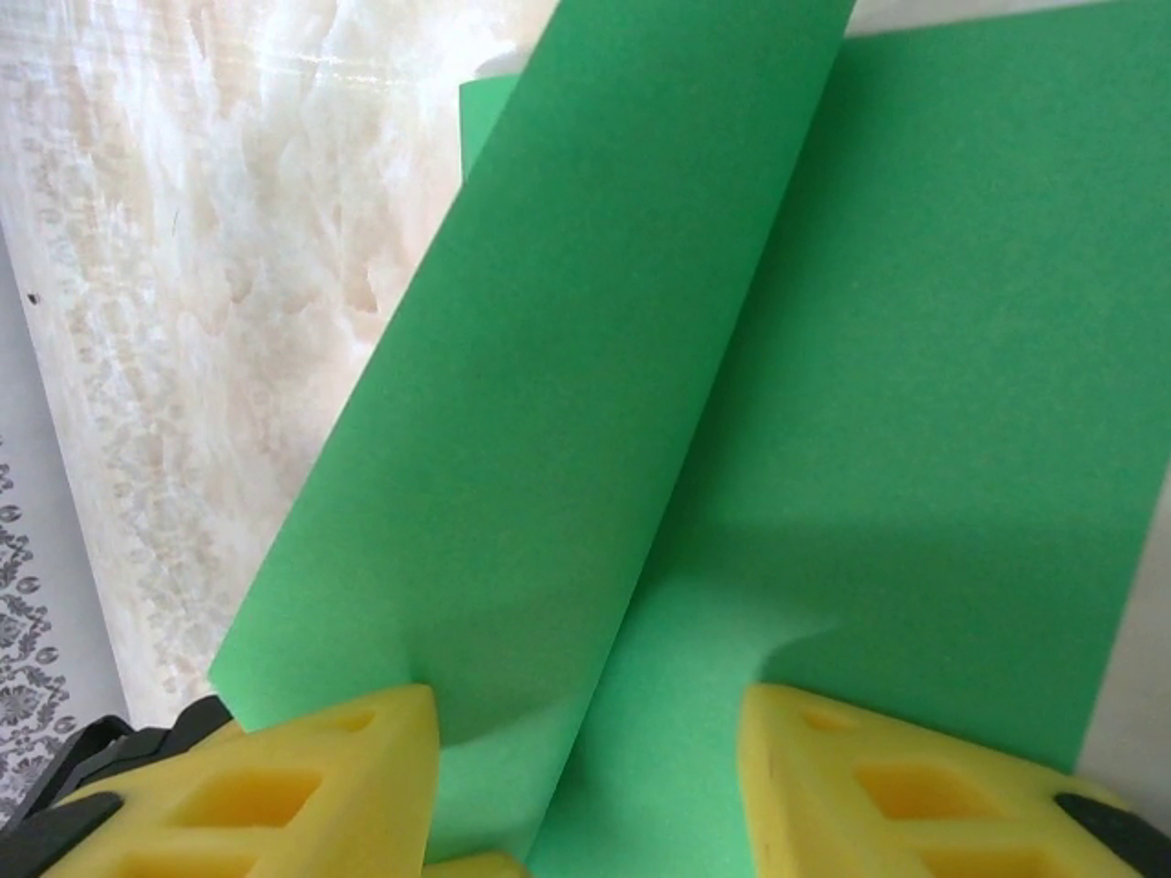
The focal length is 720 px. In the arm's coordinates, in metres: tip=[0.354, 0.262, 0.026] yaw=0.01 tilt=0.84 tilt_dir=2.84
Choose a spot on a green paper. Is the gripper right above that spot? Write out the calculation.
Green paper: pixel (461, 547)
Spot straight below the gripper: (605, 710)
Gap right in the image ≈ -0.006 m
Gap up in the image ≈ 0.025 m
Image right, in the arm's axes = (cos(yaw), sin(yaw)) = (cos(0.01), sin(0.01)) = (1.000, 0.010)
Image up, in the arm's axes = (-sin(yaw), cos(yaw)) = (-0.010, 1.000)
Move = gap right * image right + gap up * image up = -0.006 * (1.000, 0.010) + 0.025 * (-0.010, 1.000) = (-0.006, 0.025) m
New position = tip + move = (0.354, 0.262) + (-0.006, 0.025) = (0.348, 0.287) m
Length of the move = sqrt((-0.006)^2 + 0.025^2) = 0.026 m
Lined up (within 0.02 m)? 0.026 >= 0.02, so no
